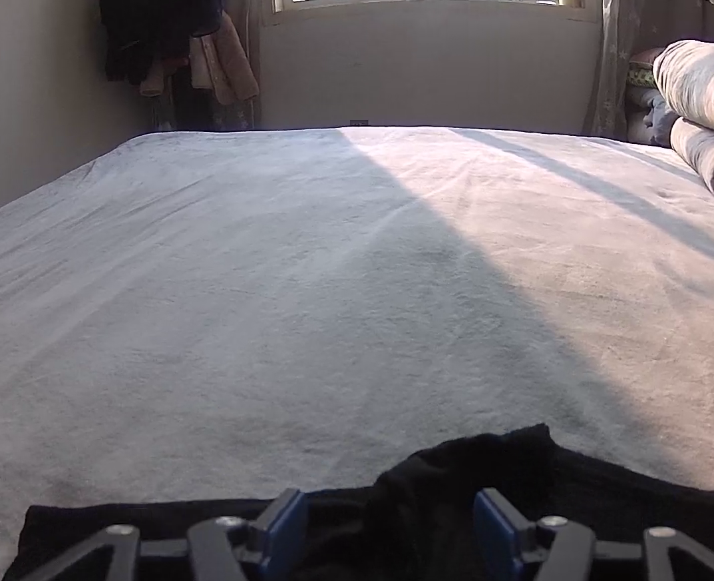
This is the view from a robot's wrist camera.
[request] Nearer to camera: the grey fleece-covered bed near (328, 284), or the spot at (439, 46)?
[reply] the grey fleece-covered bed near (328, 284)
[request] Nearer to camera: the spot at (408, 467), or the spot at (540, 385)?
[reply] the spot at (408, 467)
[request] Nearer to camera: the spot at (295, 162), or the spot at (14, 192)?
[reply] the spot at (295, 162)
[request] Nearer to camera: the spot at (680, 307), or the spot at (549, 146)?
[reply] the spot at (680, 307)
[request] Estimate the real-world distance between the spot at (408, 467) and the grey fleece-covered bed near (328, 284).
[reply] Roughly 21.6 cm.
